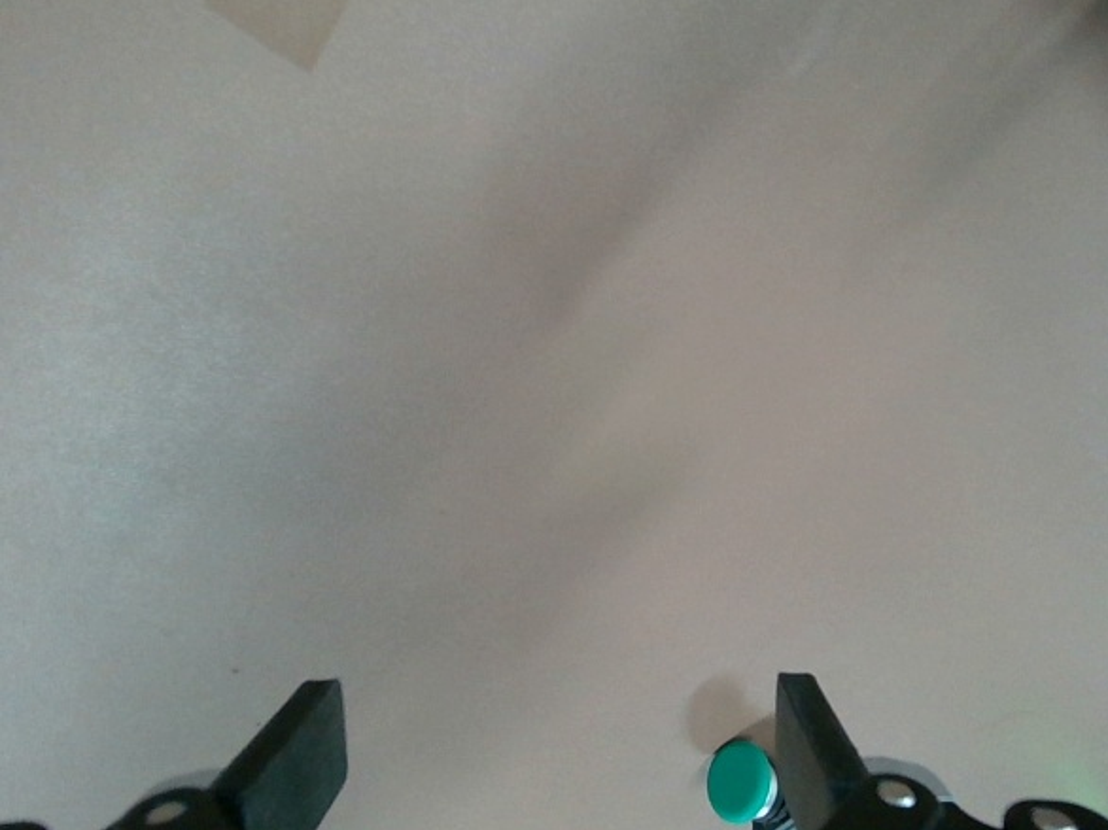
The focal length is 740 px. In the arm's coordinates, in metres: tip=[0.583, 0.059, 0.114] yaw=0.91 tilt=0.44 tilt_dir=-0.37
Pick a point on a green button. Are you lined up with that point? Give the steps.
Green button: pixel (742, 781)
Spot straight below the gripper: (536, 424)
Gap right in the image ≈ 0.086 m
Gap up in the image ≈ -0.197 m
Image right, in the arm's axes = (cos(yaw), sin(yaw)) = (cos(0.91), sin(0.91)) = (0.614, 0.790)
Image up, in the arm's axes = (-sin(yaw), cos(yaw)) = (-0.790, 0.614)
Move = gap right × image right + gap up × image up = 0.086 × (0.614, 0.790) + (-0.197) × (-0.790, 0.614) = (0.208, -0.053) m
New position = tip + move = (0.583, 0.059) + (0.208, -0.053) = (0.791, 0.006) m
Length of the move = √(0.208² + (-0.053)²) = 0.215 m
Lined up (within 0.02 m)? 0.215 ≥ 0.02, so no
